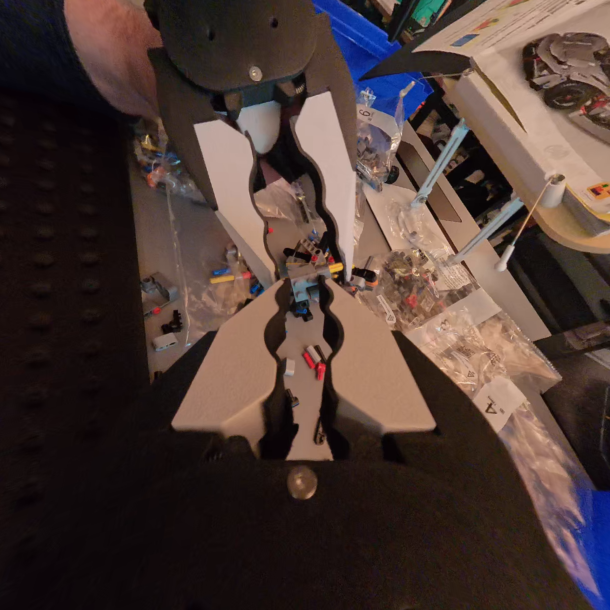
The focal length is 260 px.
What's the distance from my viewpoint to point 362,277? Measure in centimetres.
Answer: 22.8 centimetres.
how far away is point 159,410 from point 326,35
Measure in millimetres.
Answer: Best guess: 179 millimetres.
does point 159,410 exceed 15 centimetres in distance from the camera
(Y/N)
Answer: N.
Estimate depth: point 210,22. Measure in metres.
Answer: 0.115 metres, roughly.
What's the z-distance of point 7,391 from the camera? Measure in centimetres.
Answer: It's 13.1 centimetres away.
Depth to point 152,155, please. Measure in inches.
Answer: 10.1 inches.
